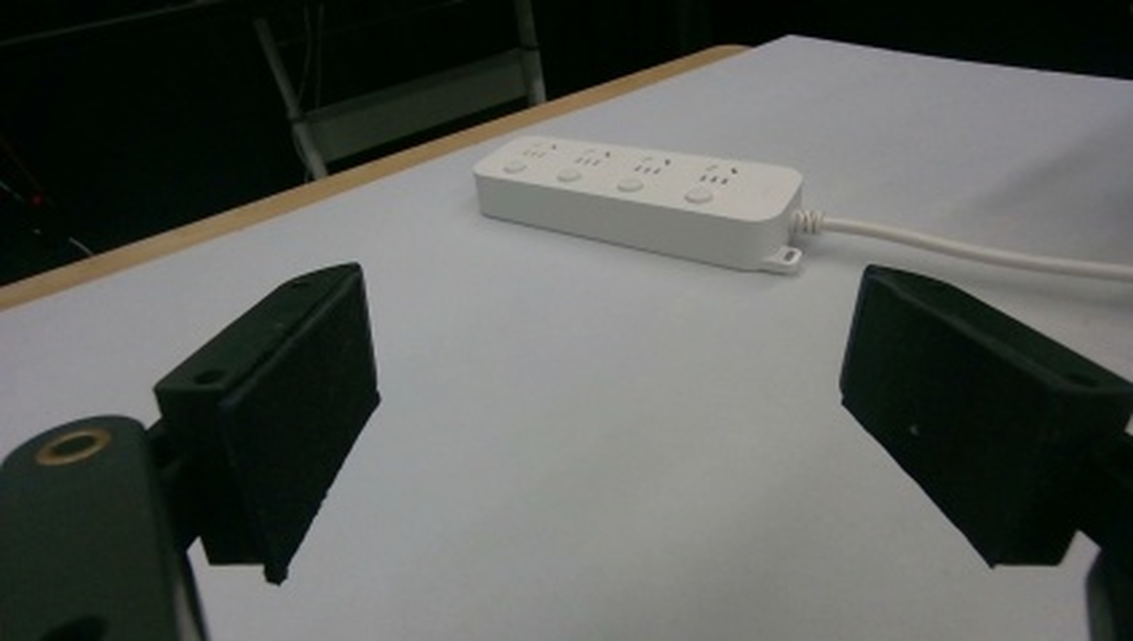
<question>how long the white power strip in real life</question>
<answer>About 8 in</answer>
